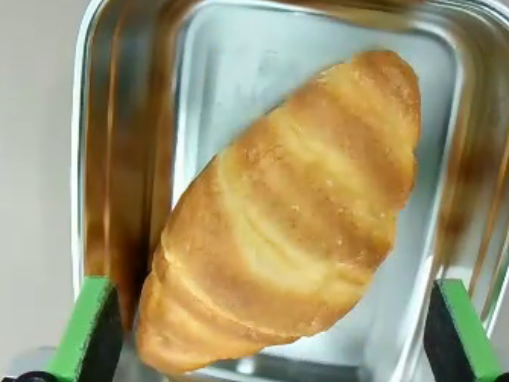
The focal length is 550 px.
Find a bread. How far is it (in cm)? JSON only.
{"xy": [286, 209], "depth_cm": 15.7}
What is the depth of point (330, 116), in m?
0.159
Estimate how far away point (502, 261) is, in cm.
14.2
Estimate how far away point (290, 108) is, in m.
0.166
